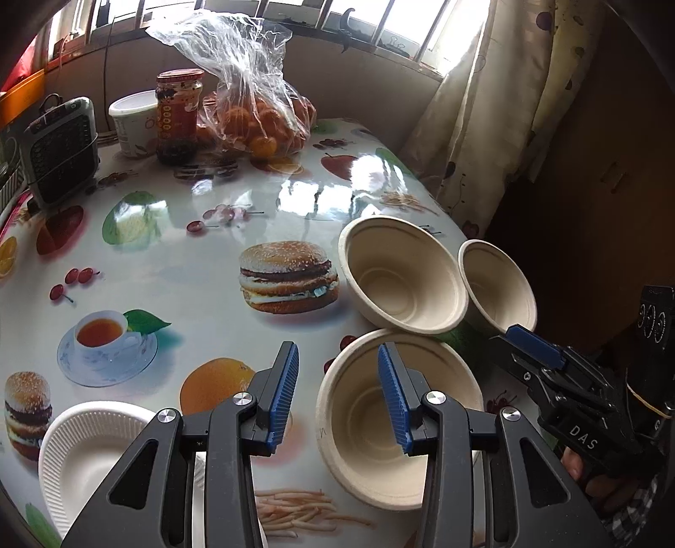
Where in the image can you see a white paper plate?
(85, 447)

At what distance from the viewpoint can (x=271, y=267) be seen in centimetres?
23.9

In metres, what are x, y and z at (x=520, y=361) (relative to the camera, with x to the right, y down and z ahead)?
(0.120, 0.051, 0.132)

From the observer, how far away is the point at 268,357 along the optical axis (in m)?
0.190

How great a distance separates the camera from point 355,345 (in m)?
0.166

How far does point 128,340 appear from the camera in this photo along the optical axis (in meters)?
0.154

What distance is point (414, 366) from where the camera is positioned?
19.3 cm

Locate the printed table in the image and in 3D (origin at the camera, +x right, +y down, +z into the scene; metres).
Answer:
[190,261], at (-0.135, -0.020, 0.214)

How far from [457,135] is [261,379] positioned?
0.585 m

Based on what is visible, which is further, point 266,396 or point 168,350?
point 168,350

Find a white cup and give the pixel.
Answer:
(135,122)

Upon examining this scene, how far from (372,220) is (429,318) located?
4.26 inches

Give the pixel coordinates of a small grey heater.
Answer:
(63, 152)

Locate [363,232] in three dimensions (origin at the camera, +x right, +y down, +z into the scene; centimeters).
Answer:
(2.6, -4.8, 24.2)

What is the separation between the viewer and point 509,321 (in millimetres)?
266

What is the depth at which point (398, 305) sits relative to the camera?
254mm

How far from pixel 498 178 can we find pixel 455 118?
218 mm

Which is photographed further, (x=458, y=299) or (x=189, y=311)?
(x=458, y=299)

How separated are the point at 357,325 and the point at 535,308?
0.731 feet

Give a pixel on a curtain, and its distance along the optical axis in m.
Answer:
[485,110], 0.379 m

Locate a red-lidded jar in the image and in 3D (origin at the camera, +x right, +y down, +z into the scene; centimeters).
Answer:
(177,118), at (-20.2, -21.1, 23.7)

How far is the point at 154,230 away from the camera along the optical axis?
8.61 inches

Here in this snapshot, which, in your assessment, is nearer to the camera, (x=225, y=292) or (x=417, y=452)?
(x=417, y=452)
